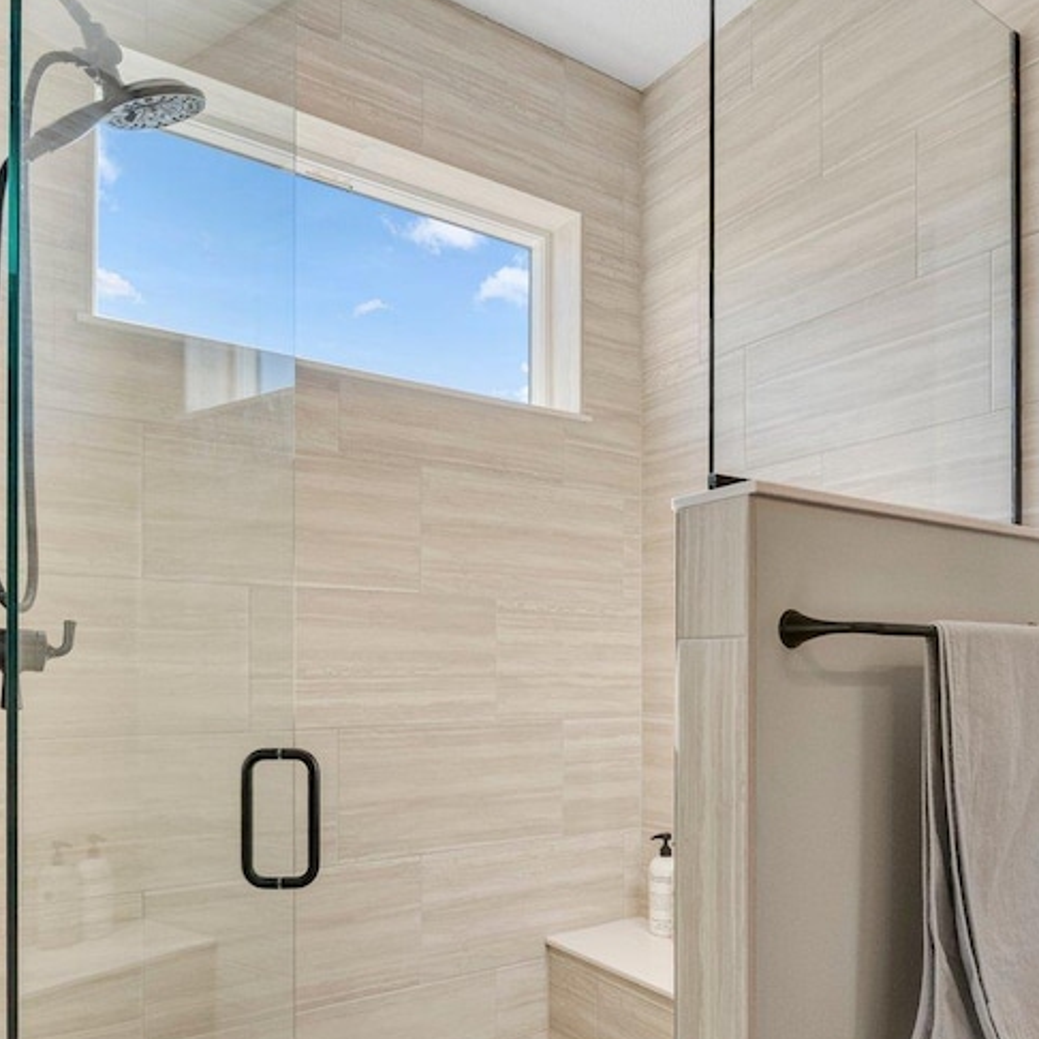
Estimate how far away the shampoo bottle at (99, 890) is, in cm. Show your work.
Endpoints: (94, 841), (100, 937)
Actual span ≈ 9.7 cm
Apparent span = √((100 - 94)² + (937 - 841)²) = 96 px
Focal length ≈ 980 px
Depth = focal length · actual span / apparent span = 980 · 9.7 / 96 = 99.0 cm
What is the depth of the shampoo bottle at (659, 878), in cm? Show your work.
Endpoints: (661, 832), (660, 937)
Actual span ≈ 26.4 cm
Apparent span = √((661 - 660)² + (937 - 832)²) = 105 px
Depth = focal length · actual span / apparent span = 980 · 26.4 / 105 = 246.4 cm
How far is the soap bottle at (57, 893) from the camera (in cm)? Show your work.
Endpoints: (56, 840), (59, 945)
Actual span ≈ 9.6 cm
Apparent span = √((59 - 56)² + (945 - 840)²) = 105 px
Depth = focal length · actual span / apparent span = 980 · 9.6 / 105 = 89.6 cm
